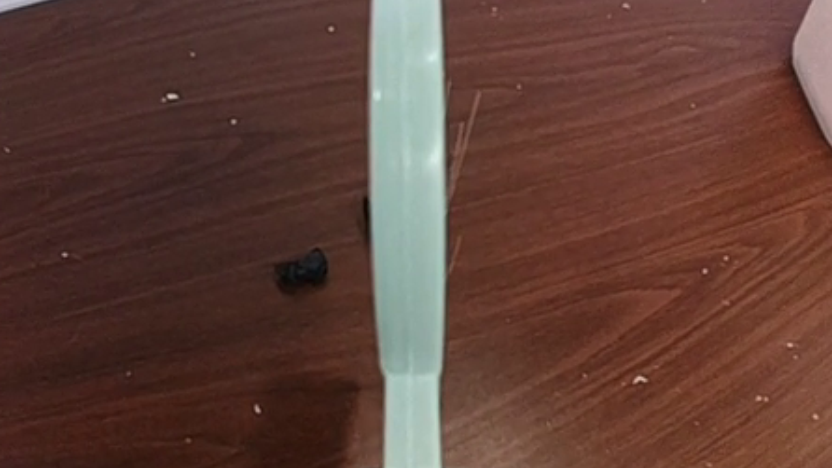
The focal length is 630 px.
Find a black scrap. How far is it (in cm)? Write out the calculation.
Position in the image: (301, 273)
Edges: (278, 282), (326, 263)
Span in the image = √((326 − 278)² + (282 − 263)²) = 52 px
Actual span ≈ 2.9 cm
Distance = focal length × actual span ÷ span in the image = 630 × 2.9 ÷ 52 = 35.1 cm
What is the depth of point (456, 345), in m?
0.33
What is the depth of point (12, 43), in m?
0.45
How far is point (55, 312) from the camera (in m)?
0.31
